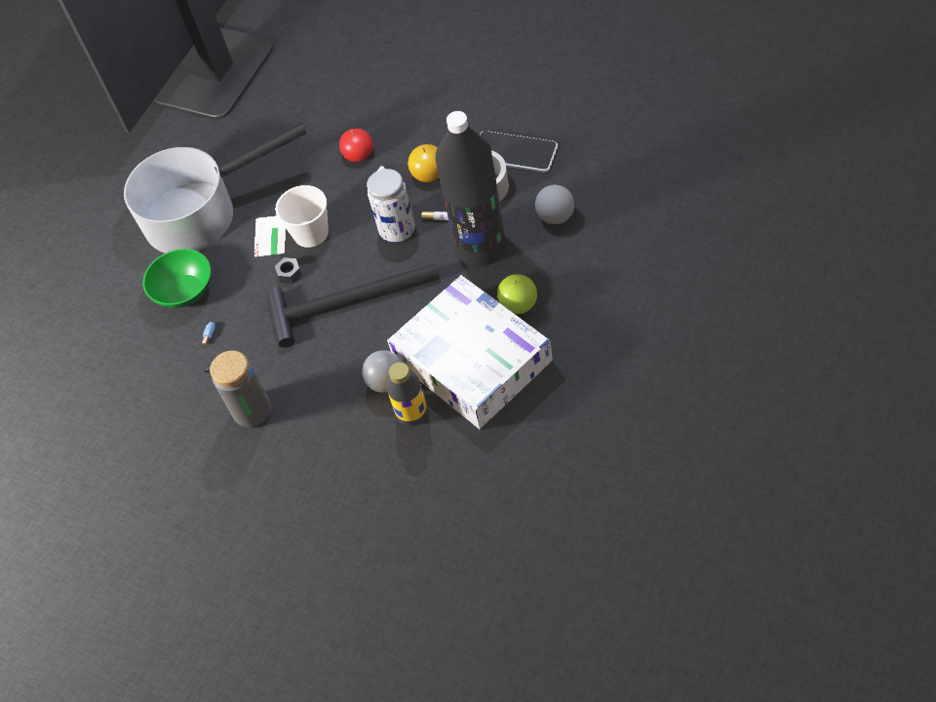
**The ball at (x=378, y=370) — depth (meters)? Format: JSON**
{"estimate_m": 1.93}

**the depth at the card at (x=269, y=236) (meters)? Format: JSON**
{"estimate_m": 2.19}

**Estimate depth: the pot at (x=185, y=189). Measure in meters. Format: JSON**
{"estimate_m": 2.27}

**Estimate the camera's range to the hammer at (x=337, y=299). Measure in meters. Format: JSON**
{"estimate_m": 2.07}

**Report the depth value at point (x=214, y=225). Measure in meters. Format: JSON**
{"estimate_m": 2.18}

